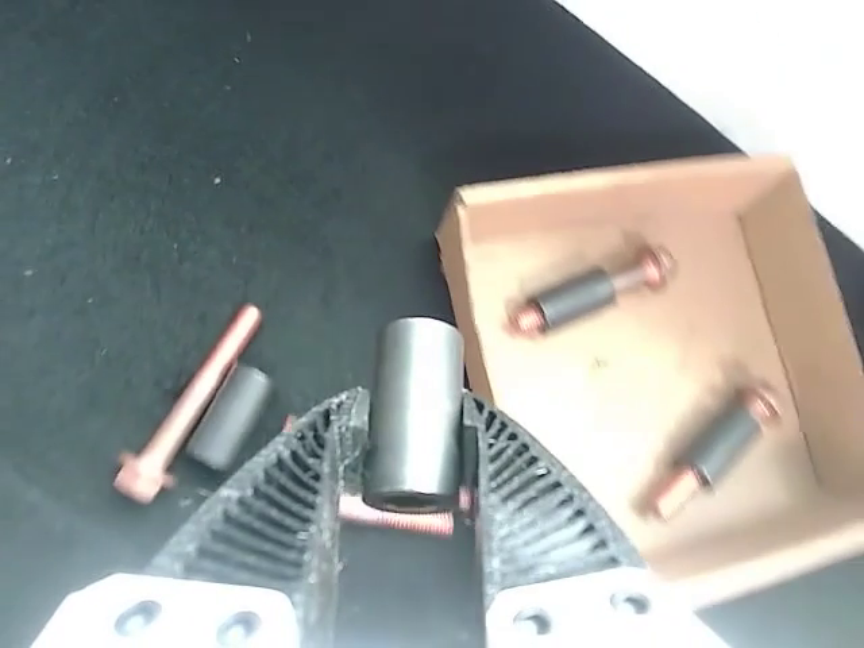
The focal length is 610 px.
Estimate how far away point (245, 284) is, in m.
0.26
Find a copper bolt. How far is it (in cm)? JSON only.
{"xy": [142, 475], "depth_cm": 21.3}
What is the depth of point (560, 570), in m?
0.08
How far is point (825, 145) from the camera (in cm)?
30.9
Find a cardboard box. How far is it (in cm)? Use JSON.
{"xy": [640, 370], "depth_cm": 27.6}
